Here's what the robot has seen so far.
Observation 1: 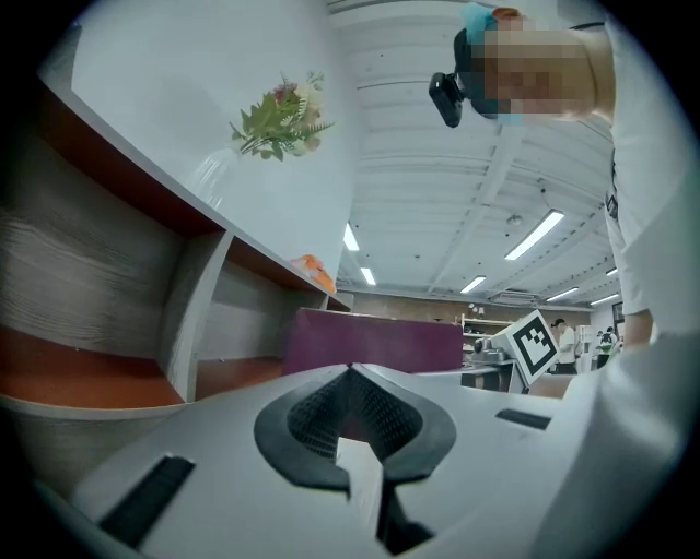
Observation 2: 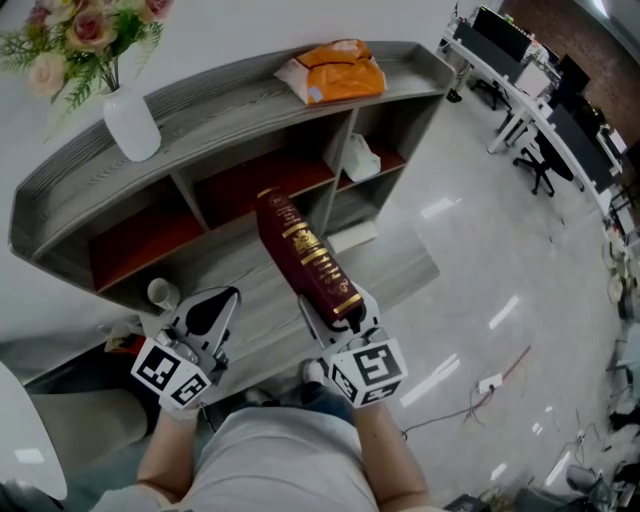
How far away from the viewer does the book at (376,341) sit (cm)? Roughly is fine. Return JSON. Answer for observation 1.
{"value_cm": 18}
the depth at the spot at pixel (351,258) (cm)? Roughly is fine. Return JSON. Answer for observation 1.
{"value_cm": 375}
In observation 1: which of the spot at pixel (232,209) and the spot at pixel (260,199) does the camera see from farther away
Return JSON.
{"value": "spot at pixel (260,199)"}
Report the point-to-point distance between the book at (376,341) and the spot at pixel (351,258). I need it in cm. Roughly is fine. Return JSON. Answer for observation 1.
{"value_cm": 361}
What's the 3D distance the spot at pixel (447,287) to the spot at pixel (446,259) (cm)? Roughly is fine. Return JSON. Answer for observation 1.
{"value_cm": 160}
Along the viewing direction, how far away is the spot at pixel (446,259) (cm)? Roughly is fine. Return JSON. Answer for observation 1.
{"value_cm": 304}
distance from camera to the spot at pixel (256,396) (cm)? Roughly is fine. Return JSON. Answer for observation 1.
{"value_cm": 6}
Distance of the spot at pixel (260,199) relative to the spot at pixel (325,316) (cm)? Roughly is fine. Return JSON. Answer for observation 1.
{"value_cm": 34}
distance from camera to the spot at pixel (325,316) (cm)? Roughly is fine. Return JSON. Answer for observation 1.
{"value_cm": 20}
